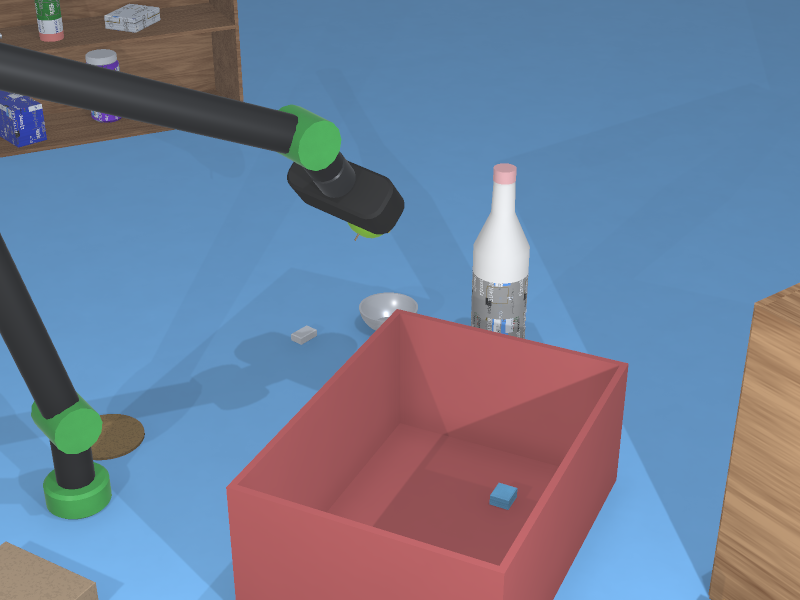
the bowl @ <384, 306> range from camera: 190 centimeters
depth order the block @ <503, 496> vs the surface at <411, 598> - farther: The block @ <503, 496>
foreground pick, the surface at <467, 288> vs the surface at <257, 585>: The surface at <257, 585>
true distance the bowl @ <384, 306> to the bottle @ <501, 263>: 29 centimeters
